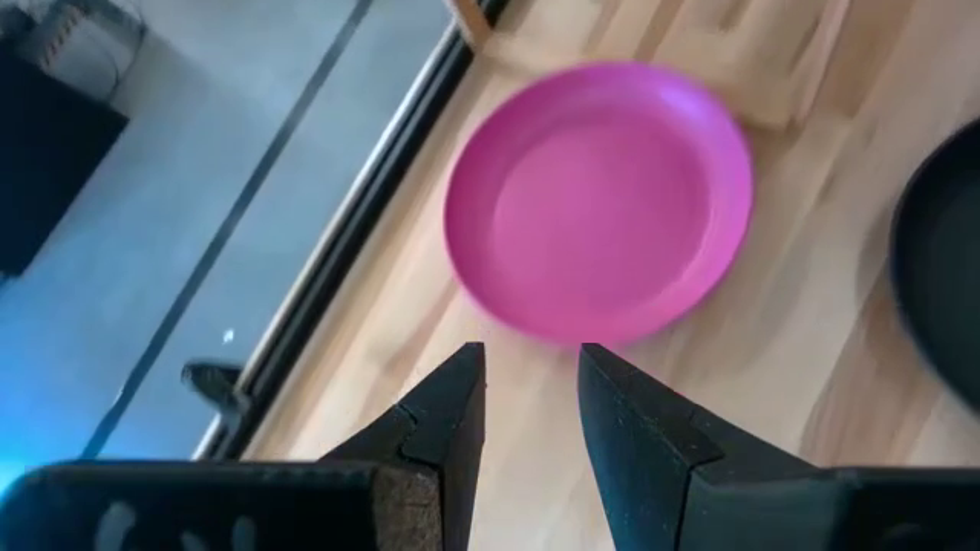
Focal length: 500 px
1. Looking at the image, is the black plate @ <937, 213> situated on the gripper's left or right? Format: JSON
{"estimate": "right"}
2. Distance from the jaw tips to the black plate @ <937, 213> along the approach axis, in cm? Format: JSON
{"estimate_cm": 15}
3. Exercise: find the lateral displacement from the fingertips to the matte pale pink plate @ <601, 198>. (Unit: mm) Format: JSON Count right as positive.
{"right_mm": 61}
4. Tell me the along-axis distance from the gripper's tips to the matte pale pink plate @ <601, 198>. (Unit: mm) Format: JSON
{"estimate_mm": 236}
